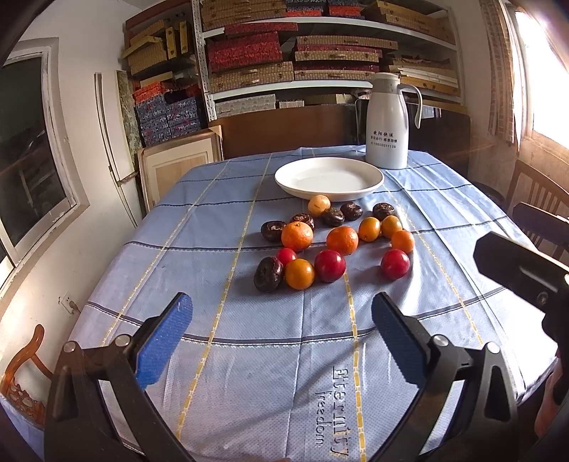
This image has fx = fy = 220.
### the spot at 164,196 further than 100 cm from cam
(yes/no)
No

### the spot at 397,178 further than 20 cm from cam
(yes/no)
Yes

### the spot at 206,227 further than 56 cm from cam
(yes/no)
No

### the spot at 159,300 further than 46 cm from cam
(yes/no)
No

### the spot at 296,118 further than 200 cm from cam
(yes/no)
No

